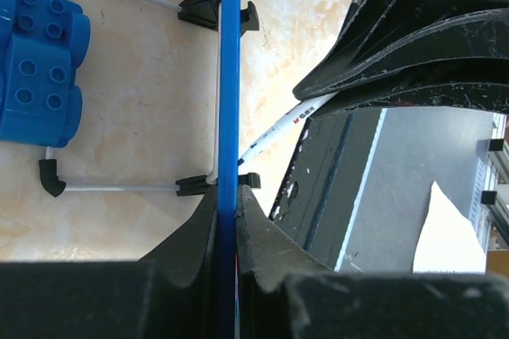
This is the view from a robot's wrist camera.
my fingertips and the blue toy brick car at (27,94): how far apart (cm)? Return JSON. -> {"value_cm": 13.7}
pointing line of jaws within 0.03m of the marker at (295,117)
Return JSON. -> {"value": false}
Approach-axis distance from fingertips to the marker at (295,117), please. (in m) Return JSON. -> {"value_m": 0.084}
